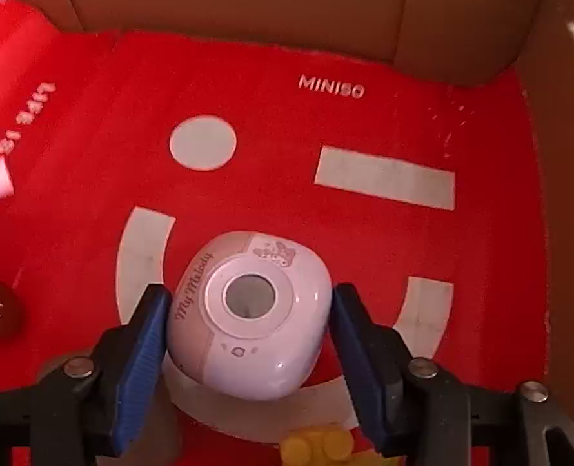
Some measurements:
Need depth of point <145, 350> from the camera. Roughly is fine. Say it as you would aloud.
nine centimetres
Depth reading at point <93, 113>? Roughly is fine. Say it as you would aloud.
nineteen centimetres
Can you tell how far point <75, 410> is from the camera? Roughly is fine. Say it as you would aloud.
six centimetres
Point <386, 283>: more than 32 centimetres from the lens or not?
no
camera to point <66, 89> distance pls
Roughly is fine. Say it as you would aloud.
twenty centimetres
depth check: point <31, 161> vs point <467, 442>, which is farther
point <31, 161>
